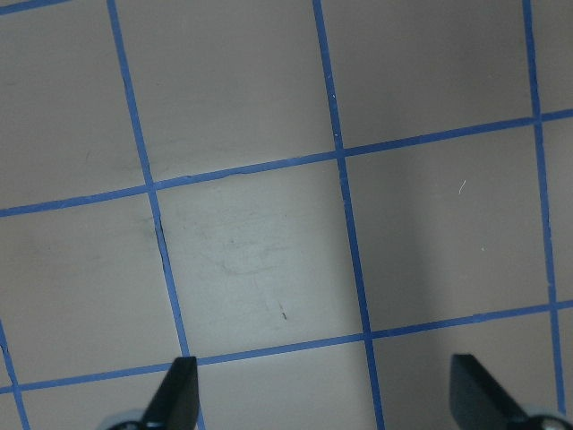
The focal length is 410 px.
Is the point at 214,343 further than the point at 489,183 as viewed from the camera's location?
Yes

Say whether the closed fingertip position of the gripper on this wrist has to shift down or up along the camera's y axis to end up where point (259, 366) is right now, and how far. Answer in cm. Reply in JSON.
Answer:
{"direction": "down", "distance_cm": 14.4}

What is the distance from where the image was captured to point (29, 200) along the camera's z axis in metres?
0.526

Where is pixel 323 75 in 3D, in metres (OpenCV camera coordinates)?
(0.040, -0.167, 0.499)

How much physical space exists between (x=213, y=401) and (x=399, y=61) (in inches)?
19.63

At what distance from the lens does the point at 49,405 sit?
0.564m

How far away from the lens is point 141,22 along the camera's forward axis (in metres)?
0.495

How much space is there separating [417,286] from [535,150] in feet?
0.723

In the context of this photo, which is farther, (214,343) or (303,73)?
(214,343)

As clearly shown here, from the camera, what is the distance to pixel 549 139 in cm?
50.3

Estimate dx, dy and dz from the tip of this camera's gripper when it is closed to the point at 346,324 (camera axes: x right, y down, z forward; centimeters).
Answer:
(6.2, 8.5, 38.0)

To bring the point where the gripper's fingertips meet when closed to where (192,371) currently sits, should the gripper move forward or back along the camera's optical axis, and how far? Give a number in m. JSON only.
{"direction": "back", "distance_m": 0.023}

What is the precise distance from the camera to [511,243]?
52.1 centimetres

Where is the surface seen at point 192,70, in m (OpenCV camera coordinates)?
(-0.119, -0.174, 0.501)

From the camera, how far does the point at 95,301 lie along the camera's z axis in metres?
0.543

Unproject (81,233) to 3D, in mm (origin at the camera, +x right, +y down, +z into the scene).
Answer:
(-267, 24, 531)

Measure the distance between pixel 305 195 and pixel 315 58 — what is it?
16.5 centimetres

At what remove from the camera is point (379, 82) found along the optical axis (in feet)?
1.635

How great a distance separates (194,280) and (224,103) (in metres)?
0.228

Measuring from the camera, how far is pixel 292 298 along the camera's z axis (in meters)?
0.537

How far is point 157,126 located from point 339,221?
0.255 meters

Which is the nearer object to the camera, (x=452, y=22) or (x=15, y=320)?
(x=452, y=22)

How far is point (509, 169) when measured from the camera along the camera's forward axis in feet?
1.669

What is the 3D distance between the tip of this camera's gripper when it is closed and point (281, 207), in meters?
0.368

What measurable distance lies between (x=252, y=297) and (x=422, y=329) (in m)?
0.225
